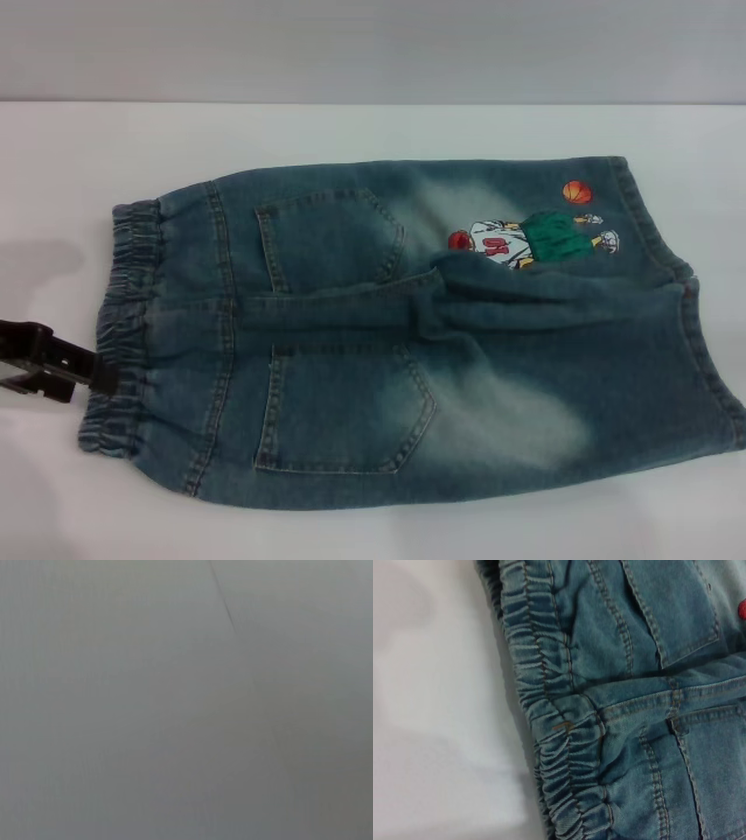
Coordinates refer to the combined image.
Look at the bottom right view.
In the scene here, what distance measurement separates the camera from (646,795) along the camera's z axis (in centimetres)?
27.2

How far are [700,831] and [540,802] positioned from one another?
16.1 cm

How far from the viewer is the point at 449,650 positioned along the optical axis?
0.715 ft

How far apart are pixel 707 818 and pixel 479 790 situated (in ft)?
0.707

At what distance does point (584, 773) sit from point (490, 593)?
0.447ft

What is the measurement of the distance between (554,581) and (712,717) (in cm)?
20.8

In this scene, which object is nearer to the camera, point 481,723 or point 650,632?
point 481,723

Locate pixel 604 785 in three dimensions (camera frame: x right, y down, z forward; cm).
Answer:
(3.4, 5.8, 24.5)

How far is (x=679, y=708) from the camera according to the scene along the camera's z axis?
0.287m

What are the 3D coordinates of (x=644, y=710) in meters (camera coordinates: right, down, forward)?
(0.065, 0.006, 0.259)

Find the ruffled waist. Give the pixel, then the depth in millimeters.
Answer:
[547, 712], 229 millimeters

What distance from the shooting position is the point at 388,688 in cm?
19.5

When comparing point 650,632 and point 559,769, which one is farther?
point 650,632

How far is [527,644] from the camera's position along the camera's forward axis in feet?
0.778

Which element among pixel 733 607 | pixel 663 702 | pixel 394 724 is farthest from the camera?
pixel 733 607

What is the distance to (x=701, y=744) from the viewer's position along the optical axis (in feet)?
1.103

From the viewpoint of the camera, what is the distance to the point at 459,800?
0.206 meters

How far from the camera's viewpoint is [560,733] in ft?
0.742
